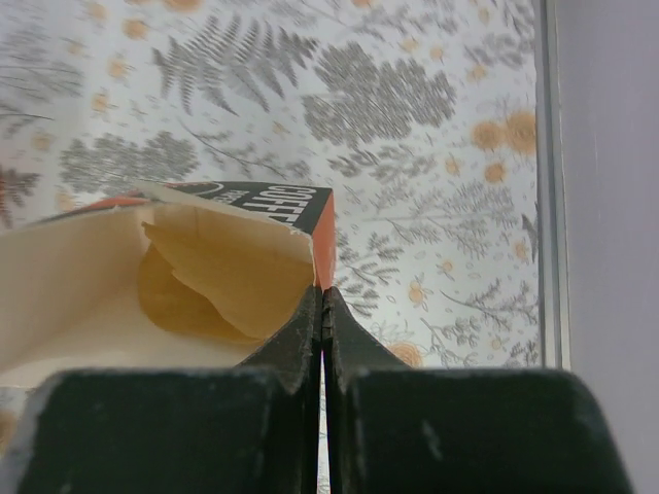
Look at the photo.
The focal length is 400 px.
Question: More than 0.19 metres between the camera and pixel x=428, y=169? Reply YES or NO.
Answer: YES.

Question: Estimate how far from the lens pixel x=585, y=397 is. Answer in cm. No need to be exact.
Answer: About 3 centimetres.

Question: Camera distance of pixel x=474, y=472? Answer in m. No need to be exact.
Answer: About 0.03 metres.

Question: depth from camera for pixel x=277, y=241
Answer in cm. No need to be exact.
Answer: About 15 centimetres.

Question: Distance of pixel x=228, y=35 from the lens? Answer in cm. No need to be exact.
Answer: About 38 centimetres.

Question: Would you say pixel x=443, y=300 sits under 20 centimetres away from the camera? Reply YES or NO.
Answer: NO.

